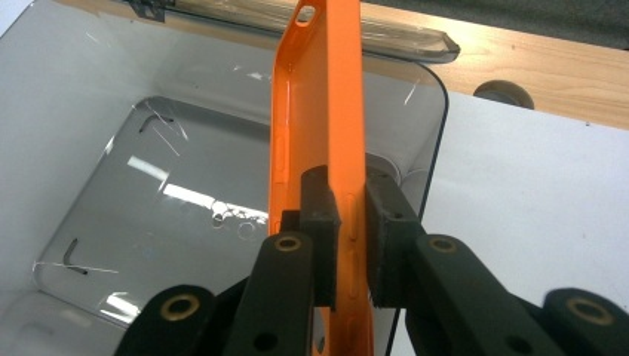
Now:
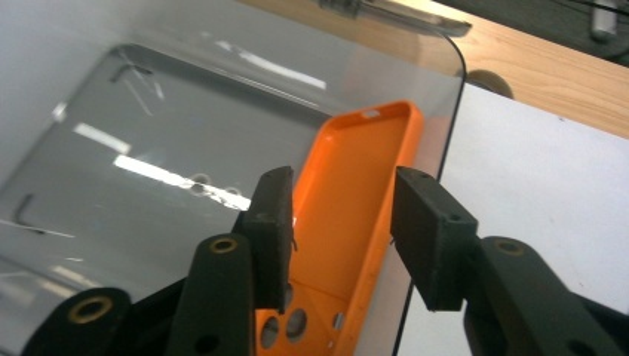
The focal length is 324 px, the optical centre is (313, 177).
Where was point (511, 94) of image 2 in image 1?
[530, 102]
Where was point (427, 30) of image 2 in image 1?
[413, 63]
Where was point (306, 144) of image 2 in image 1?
hidden
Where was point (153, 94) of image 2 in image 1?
[179, 136]
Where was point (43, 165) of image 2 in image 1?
[86, 212]
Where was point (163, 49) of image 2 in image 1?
[183, 97]
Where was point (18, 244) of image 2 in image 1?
[68, 284]
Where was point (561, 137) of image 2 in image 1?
[589, 144]
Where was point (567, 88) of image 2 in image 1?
[596, 88]
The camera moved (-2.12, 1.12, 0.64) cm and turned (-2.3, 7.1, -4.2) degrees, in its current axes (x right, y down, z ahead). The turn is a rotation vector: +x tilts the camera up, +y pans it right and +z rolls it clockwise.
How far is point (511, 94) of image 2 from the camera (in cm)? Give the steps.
In image 1: (530, 102)
Lens distortion: small
Without the rotation = (530, 102) rotated by (2.3, -7.1, 4.2) degrees = (483, 108)
Parallax in x = 483 - 511 = -28 px
Pixels from centre = 483 - 313 = 170 px
Depth = (focal length × move right - pixels from centre × move ahead) / parallax = (324 × (-2.12) - 170 × 0.64) / (-28) = (-686.88 - 108.8) / (-28) = -795.68 / (-28) = 28.4 cm
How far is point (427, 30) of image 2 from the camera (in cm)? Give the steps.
In image 1: (413, 63)
Lens distortion: small
Without the rotation = (413, 63) rotated by (2.3, -7.1, 4.2) degrees = (380, 58)
Parallax in x = 380 - 427 = -47 px
Pixels from centre = 380 - 313 = 67 px
Depth = (focal length × move right - pixels from centre × move ahead) / parallax = (324 × (-2.12) - 67 × 0.64) / (-47) = (-686.88 - 42.88) / (-47) = -729.76 / (-47) = 15.5 cm
